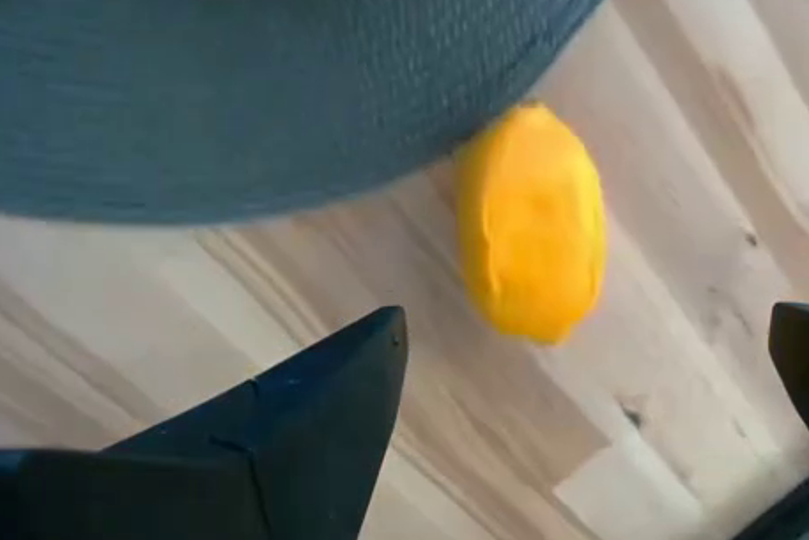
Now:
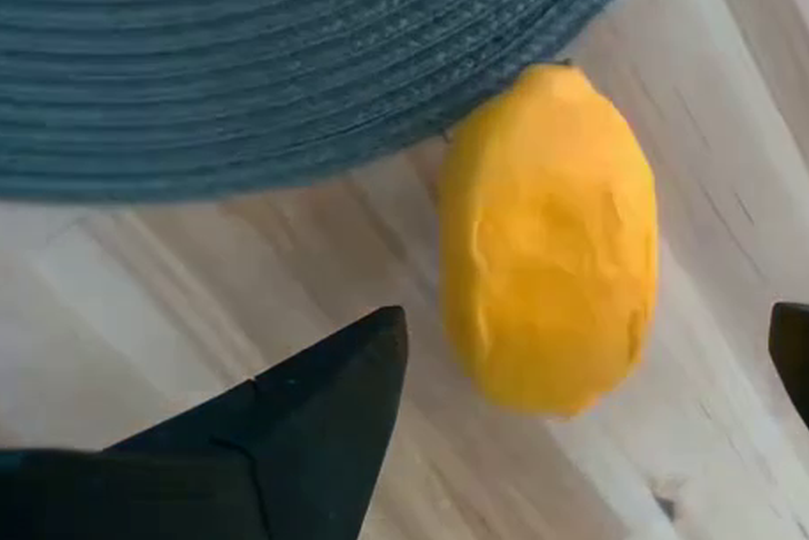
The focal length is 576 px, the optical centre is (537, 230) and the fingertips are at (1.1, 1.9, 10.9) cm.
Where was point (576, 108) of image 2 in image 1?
[543, 132]
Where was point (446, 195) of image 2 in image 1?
[459, 200]
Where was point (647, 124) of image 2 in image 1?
[594, 140]
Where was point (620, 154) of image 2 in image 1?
[576, 162]
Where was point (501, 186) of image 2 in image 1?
[498, 191]
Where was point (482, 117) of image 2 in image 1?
[478, 142]
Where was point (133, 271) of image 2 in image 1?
[232, 271]
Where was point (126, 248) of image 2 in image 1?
[227, 255]
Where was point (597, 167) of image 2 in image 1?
[561, 172]
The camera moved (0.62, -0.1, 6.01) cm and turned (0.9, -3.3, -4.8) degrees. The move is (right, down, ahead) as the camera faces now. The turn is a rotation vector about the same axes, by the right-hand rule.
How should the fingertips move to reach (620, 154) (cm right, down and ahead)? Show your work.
Match in image 1: (576, 162)
Lens distortion: small
Without the rotation = (576, 162) rotated by (-0.9, 3.3, 4.8) degrees = (615, 176)
Parallax in y = 176 - 154 = 22 px
Pixels from centre = 176 - 230 = -54 px
Depth = (focal length * move down - pixels from centre * move ahead) / parallax = (576 * (-0.1) - (-54) * 6.01) / 22 = (-57.6 - (-324.54)) / 22 = 266.94 / 22 = 12.1 cm
Right of the camera = (x - centre x) * depth / focal length = (620 - 537) * 12.1 / 576 = 1.7 cm
Down from the camera = (y - centre y) * depth / focal length = (154 - 230) * 12.1 / 576 = -1.6 cm
Offset = (right, down, depth) - fingertips = (1.7, -1.6, 12.1) - (1.1, 1.9, 10.9) = (0.6, -3.5, 1.2) cm
Is that point where the fingertips would close? no
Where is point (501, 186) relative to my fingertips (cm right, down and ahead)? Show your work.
Match in image 1: (498, 191)
Lens distortion: small
Without the rotation = (498, 191) rotated by (-0.9, 3.3, 4.8) degrees = (534, 198)
Parallax in x = 534 - 501 = 33 px
Pixels from centre = 534 - 537 = -3 px
Depth = (focal length * move right - pixels from centre * move ahead) / parallax = (576 * 0.62 - (-3) * 6.01) / 33 = (357.12 - (-18.03)) / 33 = 375.15 / 33 = 11.4 cm
Right of the camera = (x - centre x) * depth / focal length = (501 - 537) * 11.4 / 576 = -0.7 cm
Down from the camera = (y - centre y) * depth / focal length = (186 - 230) * 11.4 / 576 = -0.9 cm
Offset = (right, down, depth) - fingertips = (-0.7, -0.9, 11.4) - (1.1, 1.9, 10.9) = (-1.8, -2.8, 0.5) cm
Is that point where the fingertips would close? no
